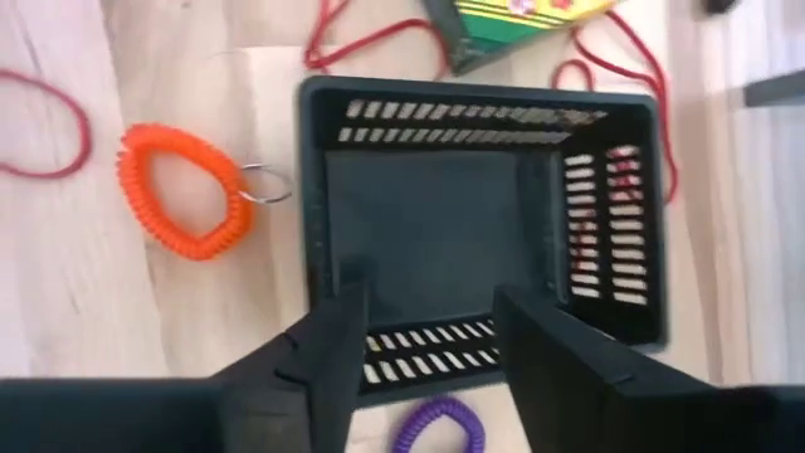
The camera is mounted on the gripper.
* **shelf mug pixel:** Not in the image.
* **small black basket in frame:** Yes.
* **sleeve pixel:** Not visible.
